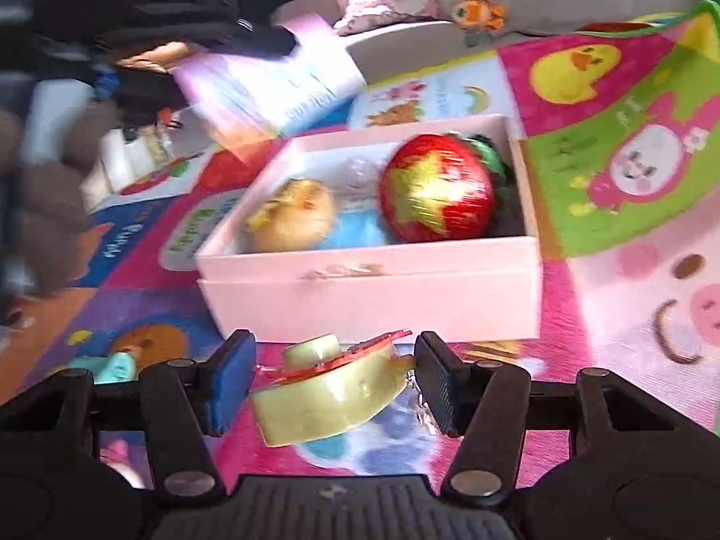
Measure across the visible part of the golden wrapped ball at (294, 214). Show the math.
Physical span: about 5.5 cm
Edge pixels: (248, 218), (337, 212)
Span in the image = sqrt((337 - 248)^2 + (218 - 212)^2) = 89 px
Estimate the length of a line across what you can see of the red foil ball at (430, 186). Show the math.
Physical span: about 7.0 cm
Edge pixels: (380, 191), (491, 182)
Span in the image = sqrt((491 - 380)^2 + (191 - 182)^2) = 111 px
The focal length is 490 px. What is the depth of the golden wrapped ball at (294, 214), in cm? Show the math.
Depth = focal length * physical span / span in the image = 490 * 5.5 / 89 = 30.3 cm
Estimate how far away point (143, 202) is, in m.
0.571
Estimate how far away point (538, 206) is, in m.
0.352
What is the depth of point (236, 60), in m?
0.209
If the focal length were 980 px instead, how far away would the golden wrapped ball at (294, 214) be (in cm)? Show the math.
Depth = focal length * physical span / span in the image = 980 * 5.5 / 89 = 60.6 cm
